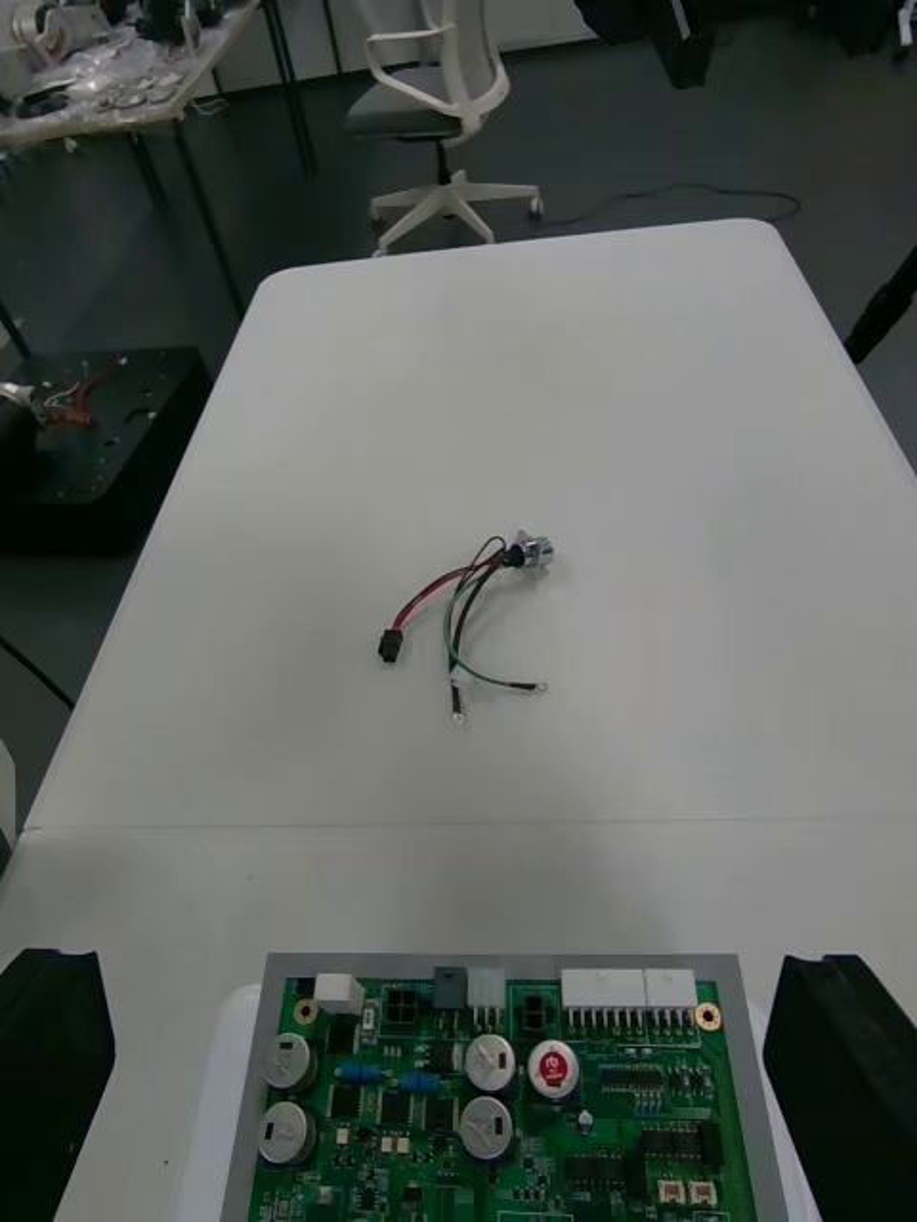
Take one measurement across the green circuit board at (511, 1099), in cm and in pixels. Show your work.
Real span ~ 17.1 cm
Endpoints: (266, 1099), (736, 1099)
Span in pixels = 736 - 266 = 470 px
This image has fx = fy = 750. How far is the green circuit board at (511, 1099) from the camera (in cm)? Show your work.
Distance from the camera = focal length * real span / span in pixels = 750 * 17.1 / 470 = 27.3 cm
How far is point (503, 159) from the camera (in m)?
3.248
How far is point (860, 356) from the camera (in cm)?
118.0
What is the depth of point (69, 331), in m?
2.652
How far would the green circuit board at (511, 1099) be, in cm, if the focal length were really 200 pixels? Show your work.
Distance from the camera = focal length * real span / span in pixels = 200 * 17.1 / 470 = 7.3 cm
